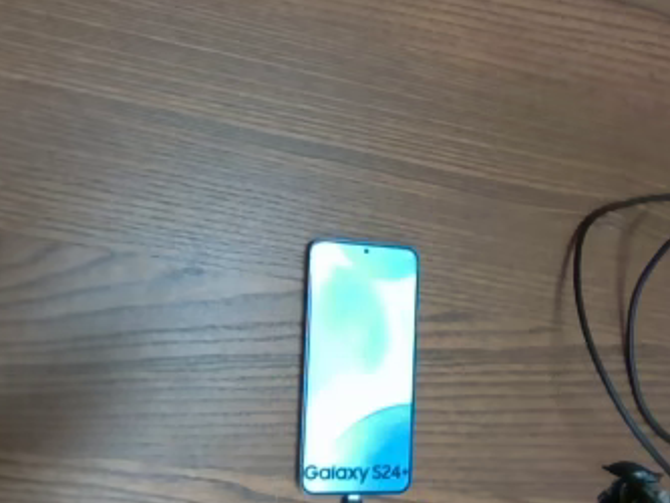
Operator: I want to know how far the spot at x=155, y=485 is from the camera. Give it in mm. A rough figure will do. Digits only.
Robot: 364
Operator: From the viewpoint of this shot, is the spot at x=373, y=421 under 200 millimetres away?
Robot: no
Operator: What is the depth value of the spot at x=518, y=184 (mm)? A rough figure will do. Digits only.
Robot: 488
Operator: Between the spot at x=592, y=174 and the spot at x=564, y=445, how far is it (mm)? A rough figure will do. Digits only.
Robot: 199
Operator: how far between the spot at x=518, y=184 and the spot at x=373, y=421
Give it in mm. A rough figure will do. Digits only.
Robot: 200
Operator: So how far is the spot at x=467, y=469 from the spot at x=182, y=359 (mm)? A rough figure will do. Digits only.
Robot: 209
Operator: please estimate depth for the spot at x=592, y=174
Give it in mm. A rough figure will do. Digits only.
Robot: 515
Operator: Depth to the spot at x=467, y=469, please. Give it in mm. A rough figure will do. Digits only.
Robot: 448
